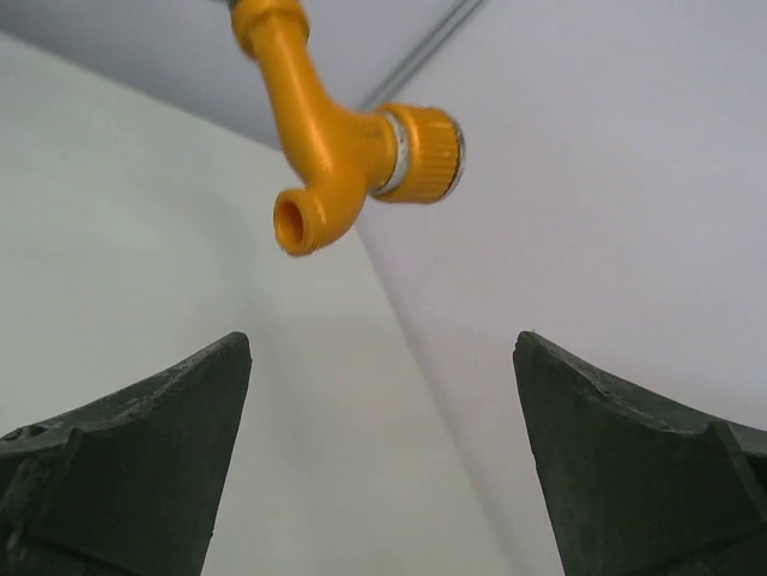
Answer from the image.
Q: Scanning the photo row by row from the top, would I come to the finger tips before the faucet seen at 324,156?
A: no
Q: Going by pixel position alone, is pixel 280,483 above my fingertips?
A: no
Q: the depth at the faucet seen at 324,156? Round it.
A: 6 in
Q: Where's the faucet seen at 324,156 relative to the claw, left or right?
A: left
